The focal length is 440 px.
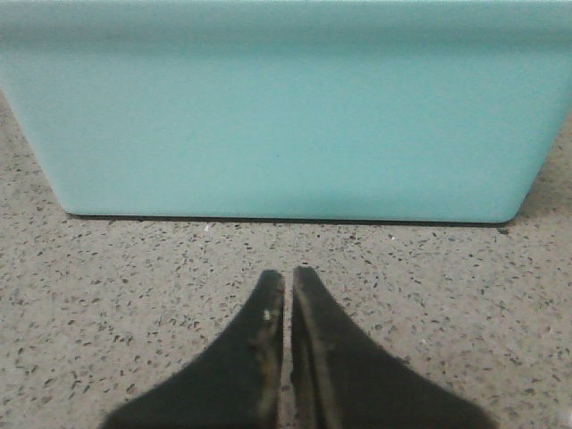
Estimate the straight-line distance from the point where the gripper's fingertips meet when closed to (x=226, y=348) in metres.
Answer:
0.05

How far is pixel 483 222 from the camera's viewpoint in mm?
210

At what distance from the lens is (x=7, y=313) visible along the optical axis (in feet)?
0.58

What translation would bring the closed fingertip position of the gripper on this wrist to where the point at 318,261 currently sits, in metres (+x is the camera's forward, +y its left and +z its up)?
(0.081, -0.015, 0.004)

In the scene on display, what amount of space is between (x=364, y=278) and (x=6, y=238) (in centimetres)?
16.9

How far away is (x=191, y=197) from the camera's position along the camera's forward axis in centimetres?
20.6

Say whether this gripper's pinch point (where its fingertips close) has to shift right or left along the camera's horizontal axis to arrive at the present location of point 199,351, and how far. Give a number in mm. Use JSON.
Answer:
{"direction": "left", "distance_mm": 31}

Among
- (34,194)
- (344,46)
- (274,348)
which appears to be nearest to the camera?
(274,348)

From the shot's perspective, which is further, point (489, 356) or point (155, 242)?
point (155, 242)

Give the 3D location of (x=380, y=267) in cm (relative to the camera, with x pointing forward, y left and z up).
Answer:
(19.4, -4.1, -3.1)

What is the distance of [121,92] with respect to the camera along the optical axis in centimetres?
17.2

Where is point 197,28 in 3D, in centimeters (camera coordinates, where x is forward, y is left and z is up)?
(15.5, 3.1, 5.9)

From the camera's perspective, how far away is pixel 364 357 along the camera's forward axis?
0.239 feet

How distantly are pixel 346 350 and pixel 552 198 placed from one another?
0.682 ft

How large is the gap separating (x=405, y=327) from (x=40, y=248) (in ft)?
0.54

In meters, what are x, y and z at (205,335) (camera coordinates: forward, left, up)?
(0.167, 0.031, -0.052)

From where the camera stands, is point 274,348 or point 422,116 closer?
point 274,348

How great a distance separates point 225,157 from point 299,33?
6.2cm

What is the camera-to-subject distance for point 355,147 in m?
0.18

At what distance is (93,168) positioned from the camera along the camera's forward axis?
19.7cm

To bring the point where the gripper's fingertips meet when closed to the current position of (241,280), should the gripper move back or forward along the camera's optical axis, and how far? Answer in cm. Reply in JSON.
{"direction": "forward", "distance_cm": 7.3}

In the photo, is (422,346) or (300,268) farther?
(300,268)

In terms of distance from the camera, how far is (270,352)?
2.85 inches

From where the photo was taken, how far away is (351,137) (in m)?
0.18

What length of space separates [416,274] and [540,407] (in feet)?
0.21

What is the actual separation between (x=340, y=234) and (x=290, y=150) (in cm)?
5.2

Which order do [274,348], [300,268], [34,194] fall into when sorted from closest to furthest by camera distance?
[274,348] < [300,268] < [34,194]
